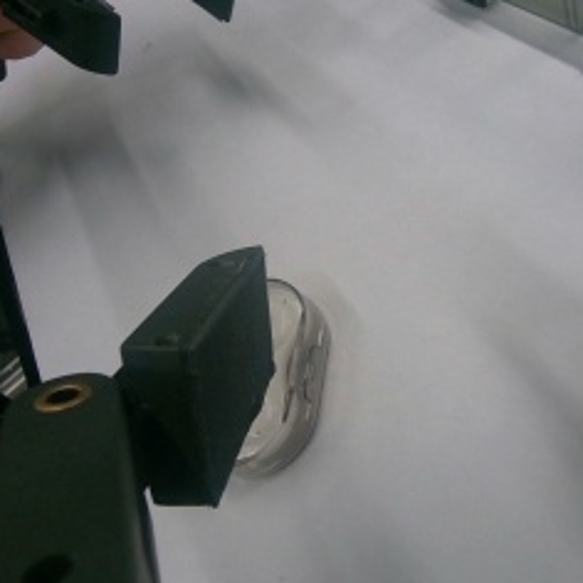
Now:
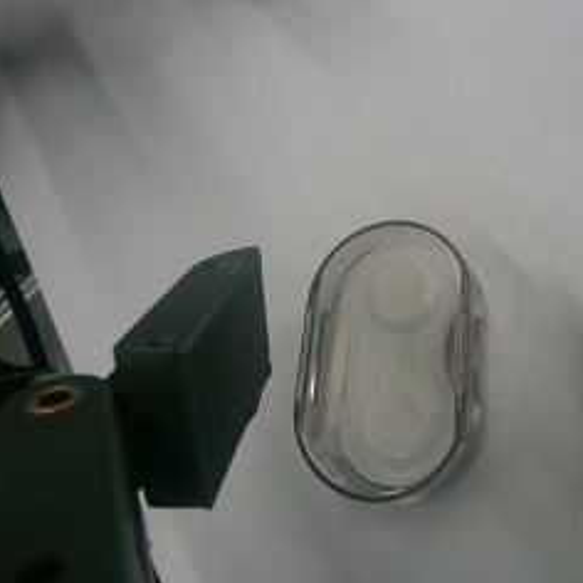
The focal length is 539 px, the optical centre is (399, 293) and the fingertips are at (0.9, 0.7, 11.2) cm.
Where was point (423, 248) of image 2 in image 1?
[282, 296]
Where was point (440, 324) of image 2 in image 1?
[287, 347]
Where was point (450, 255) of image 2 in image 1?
[296, 302]
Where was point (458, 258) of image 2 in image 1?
[304, 303]
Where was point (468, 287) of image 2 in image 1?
[304, 324]
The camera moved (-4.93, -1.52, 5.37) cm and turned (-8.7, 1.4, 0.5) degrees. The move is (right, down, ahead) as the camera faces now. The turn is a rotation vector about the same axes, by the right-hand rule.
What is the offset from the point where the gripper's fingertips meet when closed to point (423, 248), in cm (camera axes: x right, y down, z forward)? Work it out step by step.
In image 1: (282, 296)
Lens distortion: small
Without the rotation = (282, 296) rotated by (8.7, -1.4, -0.5) degrees = (266, 214)
Parallax in x = 266 - 423 = -157 px
Pixels from centre = 266 - 399 = -133 px
Depth = (focal length × move right - pixels from centre × move ahead) / parallax = (539 × (-4.93) - (-133) × 5.37) / (-157) = (-2657.27 - (-714.21)) / (-157) = -1943.06 / (-157) = 12.4 cm
Right of the camera = (x - centre x) × depth / focal length = (423 - 399) × 12.4 / 539 = 0.6 cm
Down from the camera = (y - centre y) × depth / focal length = (248 - 293) × 12.4 / 539 = -1.0 cm
From the fingertips = (right, down, depth) - fingertips = (0.6, -1.0, 12.4) - (0.9, 0.7, 11.2) = (-0.3, -1.7, 1.2) cm
Between the fingers? no
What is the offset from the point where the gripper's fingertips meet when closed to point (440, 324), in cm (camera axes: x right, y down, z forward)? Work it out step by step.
In image 1: (287, 347)
Lens distortion: small
Without the rotation = (287, 347) rotated by (8.7, -1.4, -0.5) degrees = (274, 266)
Parallax in x = 274 - 440 = -166 px
Pixels from centre = 274 - 399 = -125 px
Depth = (focal length × move right - pixels from centre × move ahead) / parallax = (539 × (-4.93) - (-125) × 5.37) / (-166) = (-2657.27 - (-671.25)) / (-166) = -1986.02 / (-166) = 12.0 cm
Right of the camera = (x - centre x) × depth / focal length = (440 - 399) × 12.0 / 539 = 0.9 cm
Down from the camera = (y - centre y) × depth / focal length = (324 - 293) × 12.0 / 539 = 0.7 cm
From the fingertips = (right, down, depth) - fingertips = (0.9, 0.7, 12.0) - (0.9, 0.7, 11.2) = (0.0, 0.0, 0.8) cm
Between the fingers? maybe
